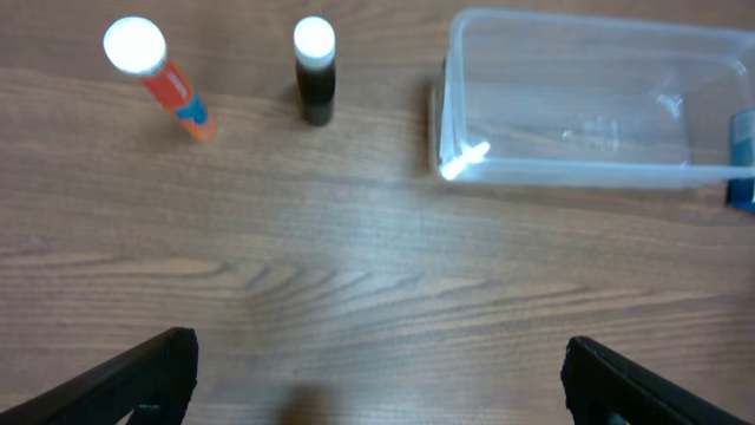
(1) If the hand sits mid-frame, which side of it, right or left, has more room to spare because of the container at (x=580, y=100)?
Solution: left
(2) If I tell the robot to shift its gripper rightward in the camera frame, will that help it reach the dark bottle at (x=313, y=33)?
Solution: no
